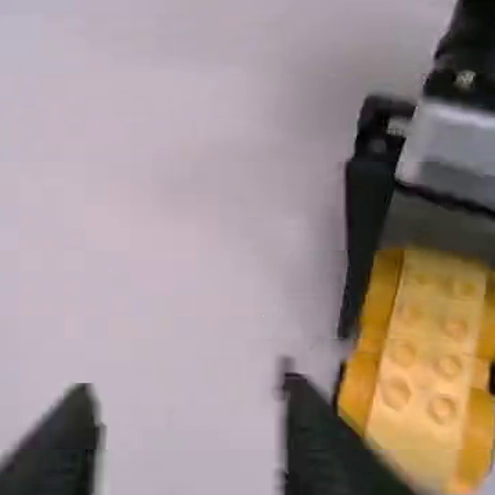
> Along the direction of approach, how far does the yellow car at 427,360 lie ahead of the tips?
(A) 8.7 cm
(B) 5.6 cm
A
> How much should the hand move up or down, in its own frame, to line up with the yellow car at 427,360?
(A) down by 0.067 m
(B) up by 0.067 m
A
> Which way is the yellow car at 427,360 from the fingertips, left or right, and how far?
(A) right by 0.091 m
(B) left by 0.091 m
A
